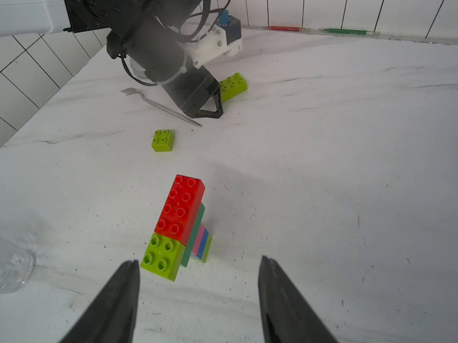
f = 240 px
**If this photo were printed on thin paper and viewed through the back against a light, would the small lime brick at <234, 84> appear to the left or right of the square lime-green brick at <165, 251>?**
left

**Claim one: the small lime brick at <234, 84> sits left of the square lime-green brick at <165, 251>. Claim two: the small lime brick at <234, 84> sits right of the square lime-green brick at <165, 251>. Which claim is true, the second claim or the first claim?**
the second claim

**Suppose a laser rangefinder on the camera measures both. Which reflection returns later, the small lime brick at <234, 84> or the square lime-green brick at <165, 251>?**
the small lime brick

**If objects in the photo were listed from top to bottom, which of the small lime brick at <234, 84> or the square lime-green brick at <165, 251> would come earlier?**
the small lime brick

